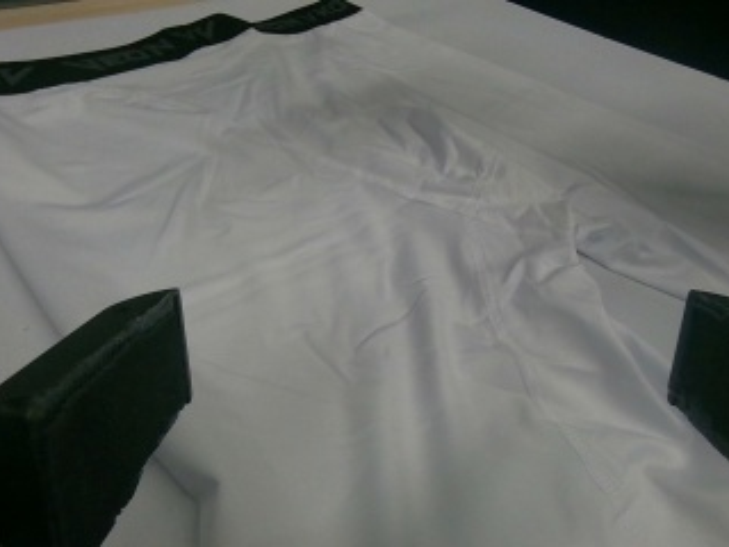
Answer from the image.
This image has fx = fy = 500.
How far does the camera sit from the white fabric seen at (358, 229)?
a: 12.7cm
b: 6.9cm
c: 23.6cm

c

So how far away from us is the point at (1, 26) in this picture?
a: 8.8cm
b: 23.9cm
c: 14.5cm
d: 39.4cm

d

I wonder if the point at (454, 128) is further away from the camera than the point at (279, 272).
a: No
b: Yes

b

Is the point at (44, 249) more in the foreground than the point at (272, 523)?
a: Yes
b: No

b

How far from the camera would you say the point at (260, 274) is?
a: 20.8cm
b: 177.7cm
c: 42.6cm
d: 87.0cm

a

